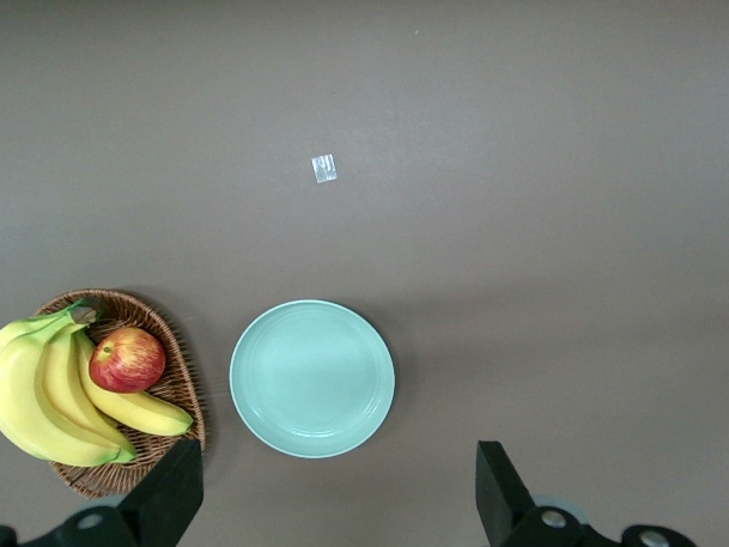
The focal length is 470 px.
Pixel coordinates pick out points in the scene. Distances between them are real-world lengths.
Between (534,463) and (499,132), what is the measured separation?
414 millimetres

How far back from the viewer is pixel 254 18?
0.529 metres

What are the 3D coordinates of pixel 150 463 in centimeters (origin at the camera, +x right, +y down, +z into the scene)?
(-27.5, 24.5, 59.4)

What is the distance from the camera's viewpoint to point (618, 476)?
58.2 centimetres

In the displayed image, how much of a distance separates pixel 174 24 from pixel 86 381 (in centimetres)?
42.4

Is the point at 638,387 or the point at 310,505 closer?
the point at 638,387

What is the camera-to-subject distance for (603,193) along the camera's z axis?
538 millimetres

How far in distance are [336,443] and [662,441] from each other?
409mm

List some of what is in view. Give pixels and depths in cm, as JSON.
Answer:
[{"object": "tiny white scrap", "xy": [324, 169], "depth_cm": 54.8}, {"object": "plate", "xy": [313, 378], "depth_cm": 57.8}]

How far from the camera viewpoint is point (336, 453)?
567mm

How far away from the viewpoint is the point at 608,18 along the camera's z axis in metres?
0.514

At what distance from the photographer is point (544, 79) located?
525 mm

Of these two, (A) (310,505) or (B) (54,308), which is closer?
(B) (54,308)

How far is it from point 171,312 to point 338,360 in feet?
0.706

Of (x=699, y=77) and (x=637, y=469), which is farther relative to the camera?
(x=637, y=469)

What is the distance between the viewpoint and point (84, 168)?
1.831 feet

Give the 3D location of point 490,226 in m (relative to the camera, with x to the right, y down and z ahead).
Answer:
(0.149, -0.055, 0.549)

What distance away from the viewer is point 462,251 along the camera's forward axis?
55.4 cm
